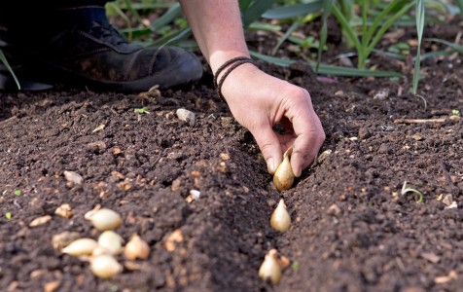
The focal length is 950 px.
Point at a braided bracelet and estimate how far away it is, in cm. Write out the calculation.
Position in the image: (231, 68)
Edges: (215, 87), (243, 56)
Size in pixels = √((243 − 215)² + (87 − 56)²) = 42 px
Physical size ≈ 5.5 cm
Distance from the camera = focal length × physical size / size in pixels = 950 × 5.5 / 42 = 124.4 cm
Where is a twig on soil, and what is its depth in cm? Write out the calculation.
Position in the image: (418, 121)
Edges: (394, 121), (445, 120)
Size in pixels = √((445 − 394)² + (121 − 120)²) = 51 px
Physical size ≈ 7.4 cm
Distance from the camera = focal length × physical size / size in pixels = 950 × 7.4 / 51 = 137.8 cm
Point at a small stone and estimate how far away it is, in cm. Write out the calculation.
Position in the image: (63, 239)
Edges: (52, 244), (79, 234)
Size in pixels = √((79 − 52)² + (244 − 234)²) = 29 px
Physical size ≈ 3.2 cm
Distance from the camera = focal length × physical size / size in pixels = 950 × 3.2 / 29 = 104.8 cm
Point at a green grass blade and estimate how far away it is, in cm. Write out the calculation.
Position in the image: (328, 68)
Edges: (250, 53), (400, 76)
Size in pixels = √((400 − 250)² + (76 − 53)²) = 152 px
Physical size ≈ 25.9 cm
Distance from the camera = focal length × physical size / size in pixels = 950 × 25.9 / 152 = 161.9 cm
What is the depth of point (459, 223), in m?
1.12
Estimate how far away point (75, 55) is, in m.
1.51
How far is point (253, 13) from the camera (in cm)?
151.9
